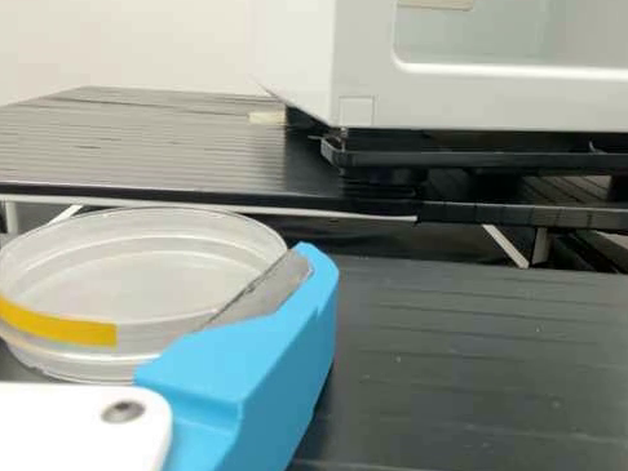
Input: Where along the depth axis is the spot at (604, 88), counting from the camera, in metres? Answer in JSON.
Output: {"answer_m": 0.395}
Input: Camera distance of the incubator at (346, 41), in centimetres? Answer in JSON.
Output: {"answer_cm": 36.0}
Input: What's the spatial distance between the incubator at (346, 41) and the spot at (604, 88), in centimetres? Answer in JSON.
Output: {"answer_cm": 18.0}
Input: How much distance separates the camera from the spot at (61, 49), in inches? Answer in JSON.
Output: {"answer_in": 39.1}
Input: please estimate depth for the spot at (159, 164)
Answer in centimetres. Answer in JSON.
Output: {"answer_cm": 46.0}
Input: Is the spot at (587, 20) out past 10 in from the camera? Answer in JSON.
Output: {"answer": true}
